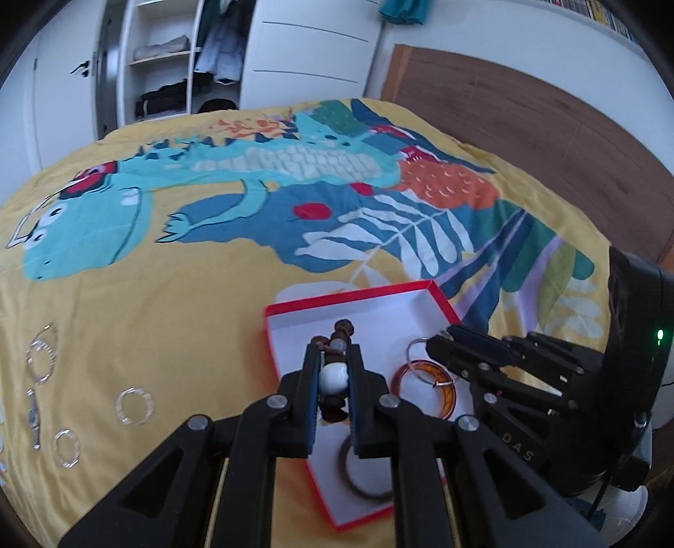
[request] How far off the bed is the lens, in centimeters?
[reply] about 22.8 cm
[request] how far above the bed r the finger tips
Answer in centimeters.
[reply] about 10.9 cm
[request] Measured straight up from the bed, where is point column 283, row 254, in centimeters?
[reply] about 0.0 cm
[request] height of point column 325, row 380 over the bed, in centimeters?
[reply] about 13.1 cm
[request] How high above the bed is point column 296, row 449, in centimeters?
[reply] about 14.5 cm
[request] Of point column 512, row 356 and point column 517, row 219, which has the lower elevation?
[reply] point column 517, row 219
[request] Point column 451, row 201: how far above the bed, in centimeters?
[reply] about 3.0 cm
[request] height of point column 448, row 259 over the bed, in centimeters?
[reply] about 0.0 cm
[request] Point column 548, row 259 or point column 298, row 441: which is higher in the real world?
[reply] point column 298, row 441
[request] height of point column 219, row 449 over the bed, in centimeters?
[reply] about 14.2 cm
